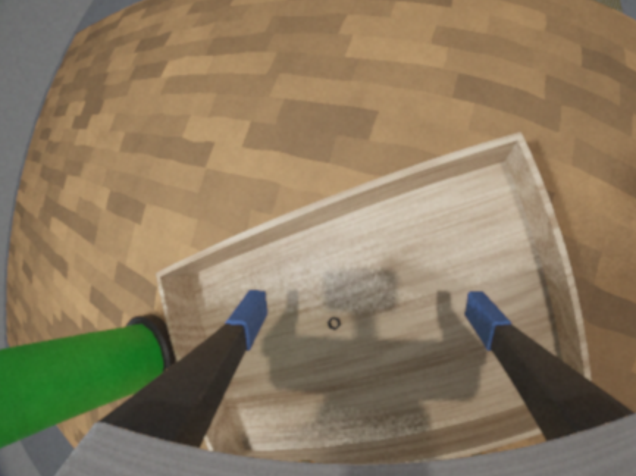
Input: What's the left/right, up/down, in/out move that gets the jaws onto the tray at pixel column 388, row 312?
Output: I'd say 2.1 centimeters to the right, 4.4 centimeters down and 7.7 centimeters forward.
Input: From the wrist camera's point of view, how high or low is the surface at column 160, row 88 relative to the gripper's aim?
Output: Roughly 18.1 centimeters up.
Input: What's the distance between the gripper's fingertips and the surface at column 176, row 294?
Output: The gap is 20.2 centimeters.
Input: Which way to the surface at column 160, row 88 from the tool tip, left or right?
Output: The answer is left.
